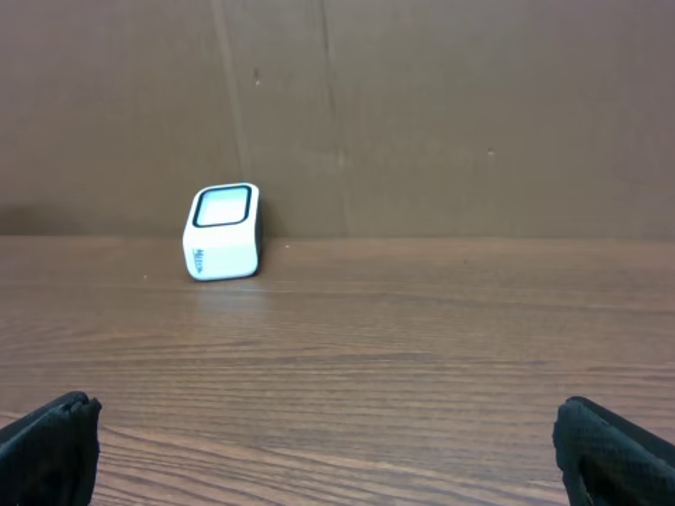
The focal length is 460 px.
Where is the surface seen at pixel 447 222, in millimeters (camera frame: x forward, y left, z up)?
(614, -149, 41)

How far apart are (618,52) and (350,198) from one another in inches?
13.77

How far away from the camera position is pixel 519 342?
0.403 metres

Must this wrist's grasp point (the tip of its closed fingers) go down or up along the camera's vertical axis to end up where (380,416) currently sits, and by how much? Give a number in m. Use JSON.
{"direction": "down", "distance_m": 0.089}

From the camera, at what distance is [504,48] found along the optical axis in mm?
510

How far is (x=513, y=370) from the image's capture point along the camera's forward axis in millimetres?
372

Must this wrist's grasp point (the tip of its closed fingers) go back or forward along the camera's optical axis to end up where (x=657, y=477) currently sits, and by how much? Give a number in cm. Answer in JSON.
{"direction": "back", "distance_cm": 2.9}

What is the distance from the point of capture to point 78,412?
0.088 meters

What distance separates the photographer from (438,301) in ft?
1.572

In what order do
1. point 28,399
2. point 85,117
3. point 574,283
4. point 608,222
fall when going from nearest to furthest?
point 28,399, point 574,283, point 608,222, point 85,117

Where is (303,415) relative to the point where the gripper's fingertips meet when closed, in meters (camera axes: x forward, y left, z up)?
(0.257, 0.026, -0.091)

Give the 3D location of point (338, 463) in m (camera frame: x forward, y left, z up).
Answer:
(0.308, -0.001, -0.142)

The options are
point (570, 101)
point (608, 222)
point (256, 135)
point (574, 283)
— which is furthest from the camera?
point (256, 135)

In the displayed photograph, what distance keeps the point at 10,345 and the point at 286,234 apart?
0.362 meters

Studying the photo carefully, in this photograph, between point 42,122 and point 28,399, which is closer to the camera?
point 28,399

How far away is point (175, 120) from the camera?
65.2cm

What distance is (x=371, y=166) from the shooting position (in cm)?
60.8

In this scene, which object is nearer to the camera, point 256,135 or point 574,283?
point 574,283

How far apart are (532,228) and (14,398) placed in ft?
1.948

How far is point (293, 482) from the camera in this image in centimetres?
29.8

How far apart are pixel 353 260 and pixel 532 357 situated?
26.1 cm

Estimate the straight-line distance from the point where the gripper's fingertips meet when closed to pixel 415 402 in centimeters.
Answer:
27.5

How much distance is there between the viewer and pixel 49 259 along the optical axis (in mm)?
695

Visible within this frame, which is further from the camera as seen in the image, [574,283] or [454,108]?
[454,108]

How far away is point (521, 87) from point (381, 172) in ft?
0.635

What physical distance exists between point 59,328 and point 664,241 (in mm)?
716

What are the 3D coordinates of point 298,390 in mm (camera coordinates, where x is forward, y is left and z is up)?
(377, 32, -113)
